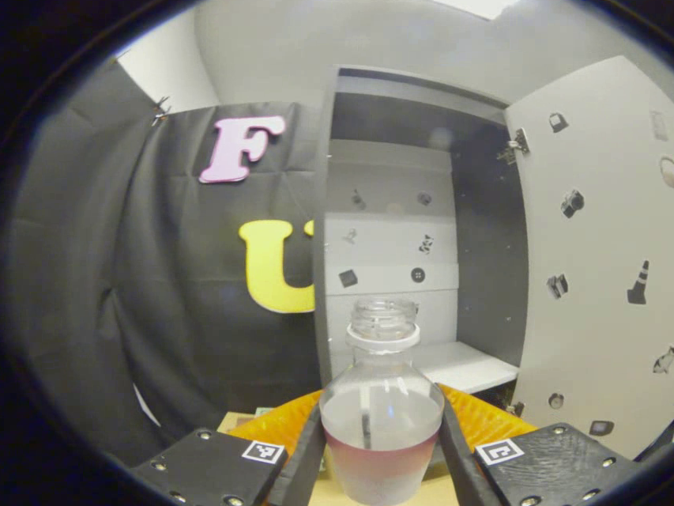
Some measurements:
<question>Which is nearer in depth, point <461, 291> or point <276, 190>?</question>
<answer>Point <461, 291>.</answer>
<question>How far do you reckon point <276, 190> is from point <377, 156>?</question>
<answer>0.360 meters.</answer>
<question>camera to point <264, 201> distance pls</question>
<answer>0.808 meters.</answer>
<question>Is point <495, 243> or point <411, 239> the nearer one?</question>
<answer>Point <495, 243>.</answer>
<question>At what distance from the camera does point <377, 156> appear?</question>
<answer>0.676 meters.</answer>
<question>Checking: how far is point <366, 285> from my camera right now?</question>
<answer>0.626 meters.</answer>
